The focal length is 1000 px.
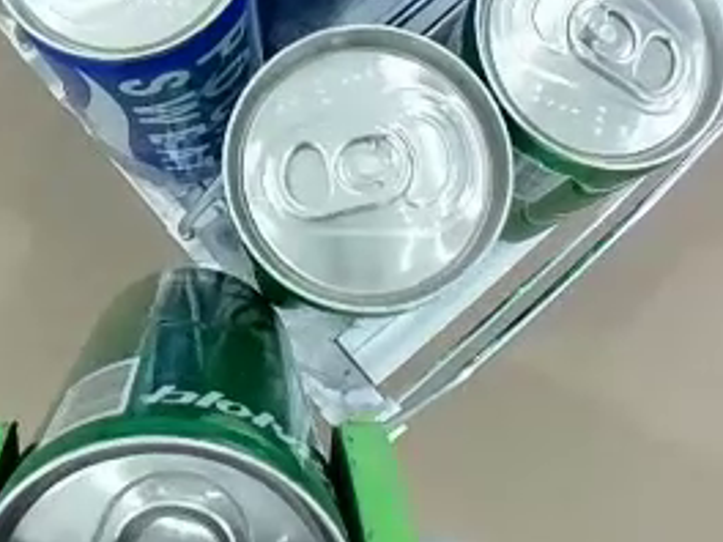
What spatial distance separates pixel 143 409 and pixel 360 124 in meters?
0.082

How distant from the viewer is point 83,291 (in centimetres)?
32.3

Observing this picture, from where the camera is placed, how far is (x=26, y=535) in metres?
0.111

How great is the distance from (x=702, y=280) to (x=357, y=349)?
0.113 m

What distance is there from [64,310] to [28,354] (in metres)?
0.020

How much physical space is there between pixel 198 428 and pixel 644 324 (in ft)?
0.734

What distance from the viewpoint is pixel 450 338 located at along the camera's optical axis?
0.311 meters

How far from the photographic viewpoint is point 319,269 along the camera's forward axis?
0.185 meters

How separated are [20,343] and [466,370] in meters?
0.148

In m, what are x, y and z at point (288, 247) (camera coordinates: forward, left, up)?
(0.184, 0.013, 0.004)

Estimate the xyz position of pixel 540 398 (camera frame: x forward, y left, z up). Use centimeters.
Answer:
(31.1, -5.7, -4.0)

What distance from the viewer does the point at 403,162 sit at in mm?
185

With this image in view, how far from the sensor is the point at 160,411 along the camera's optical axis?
0.121m

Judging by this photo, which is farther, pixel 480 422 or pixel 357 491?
pixel 480 422

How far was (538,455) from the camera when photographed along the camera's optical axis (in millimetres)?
309

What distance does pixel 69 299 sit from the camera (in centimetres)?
32.3

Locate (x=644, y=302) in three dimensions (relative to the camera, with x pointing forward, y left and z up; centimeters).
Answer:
(31.2, -9.1, -1.1)

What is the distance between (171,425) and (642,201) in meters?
0.227

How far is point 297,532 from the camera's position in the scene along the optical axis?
0.116 metres
